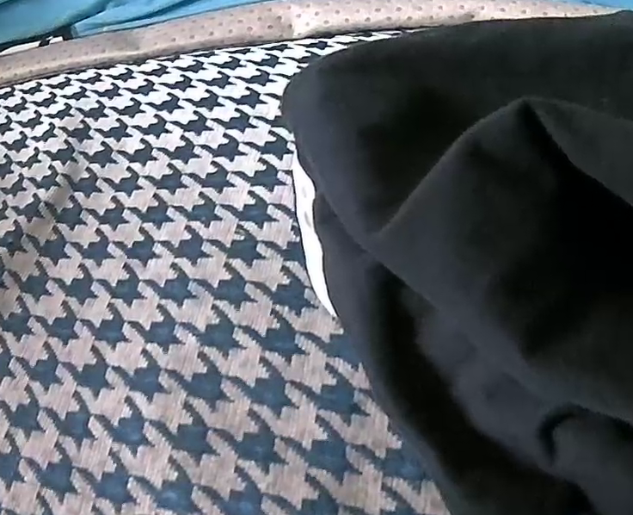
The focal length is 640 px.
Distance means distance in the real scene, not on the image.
Query: How distant is pixel (246, 219) from pixel (109, 440)?
Result: 0.111 m.
Query: the depth at pixel (574, 464)?
Result: 0.152 m.
Query: Distance from camera to pixel (59, 383): does it exceed 0.3 m? Yes or no?
Result: No.
Query: Pick the farther one: pixel (126, 240) or pixel (427, 325).
Result: Pixel (126, 240).
Query: whats closer to the camera pixel (109, 440) or pixel (246, 219)
Result: Pixel (109, 440).
Query: Check whether the distance from the camera to pixel (81, 451) exceeds 0.31 m. Yes or no?
Result: No.
